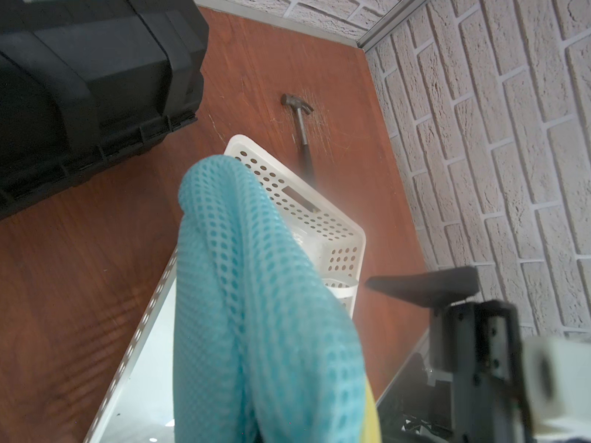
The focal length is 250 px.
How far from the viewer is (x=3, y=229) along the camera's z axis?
0.226 meters

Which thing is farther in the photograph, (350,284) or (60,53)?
(350,284)

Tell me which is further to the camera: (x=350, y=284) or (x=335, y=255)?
(x=335, y=255)

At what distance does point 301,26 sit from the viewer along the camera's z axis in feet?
1.754

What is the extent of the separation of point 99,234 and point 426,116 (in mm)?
705

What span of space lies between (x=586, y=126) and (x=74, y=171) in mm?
753

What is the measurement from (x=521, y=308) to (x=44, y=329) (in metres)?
0.868

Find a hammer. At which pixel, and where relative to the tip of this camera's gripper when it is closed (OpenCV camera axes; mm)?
[301,127], offset (11, -217, 377)

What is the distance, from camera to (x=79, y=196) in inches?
10.31

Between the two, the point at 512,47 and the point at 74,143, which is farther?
the point at 512,47

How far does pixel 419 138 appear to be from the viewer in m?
0.661

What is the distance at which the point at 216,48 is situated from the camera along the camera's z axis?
39.7cm

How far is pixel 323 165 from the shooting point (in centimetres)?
49.9

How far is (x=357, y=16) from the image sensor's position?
0.582m

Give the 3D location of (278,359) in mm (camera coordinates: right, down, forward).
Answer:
(-5, 39, 74)

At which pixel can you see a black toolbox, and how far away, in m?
(64, 76), 0.132 m

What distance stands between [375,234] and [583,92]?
0.432 meters

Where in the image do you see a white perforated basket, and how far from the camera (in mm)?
(337, 226), 406 mm

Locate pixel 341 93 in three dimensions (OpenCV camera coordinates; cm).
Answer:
(10.7, -27.4, 57.8)

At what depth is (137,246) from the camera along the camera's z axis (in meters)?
0.284
